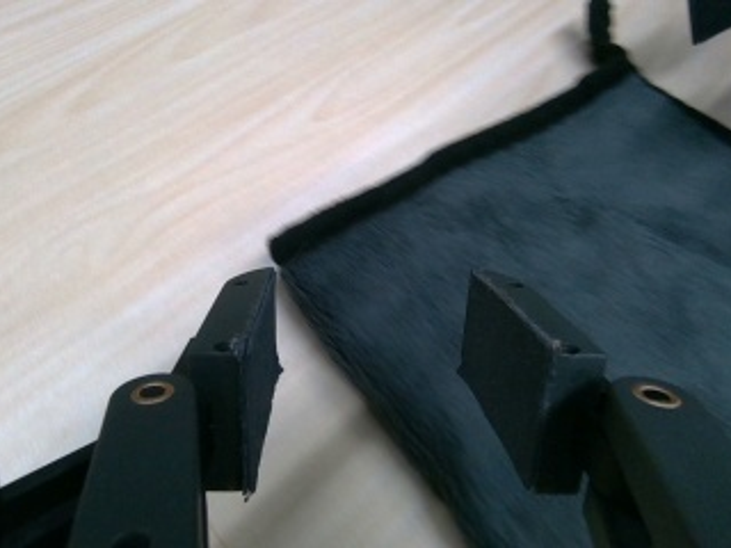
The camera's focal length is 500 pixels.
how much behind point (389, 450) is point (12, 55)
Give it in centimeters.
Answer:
6.0
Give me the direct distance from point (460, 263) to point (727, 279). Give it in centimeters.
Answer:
9.5
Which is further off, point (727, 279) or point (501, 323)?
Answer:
point (727, 279)
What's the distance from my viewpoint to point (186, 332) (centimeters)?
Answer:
15.1
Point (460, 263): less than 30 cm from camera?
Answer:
Yep
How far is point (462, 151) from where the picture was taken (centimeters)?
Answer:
19.7
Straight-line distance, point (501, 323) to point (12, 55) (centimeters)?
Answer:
23.4
